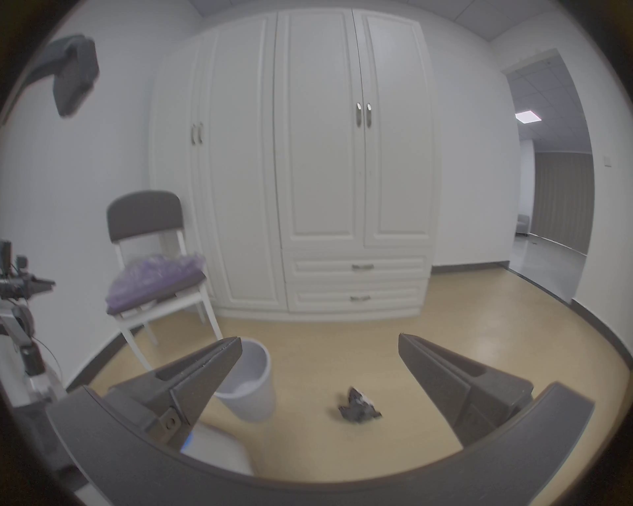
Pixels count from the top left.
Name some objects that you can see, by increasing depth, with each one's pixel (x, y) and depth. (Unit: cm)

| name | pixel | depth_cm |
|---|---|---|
| white trash can | [255, 387] | 36.4 |
| white wardrobe | [298, 148] | 66.4 |

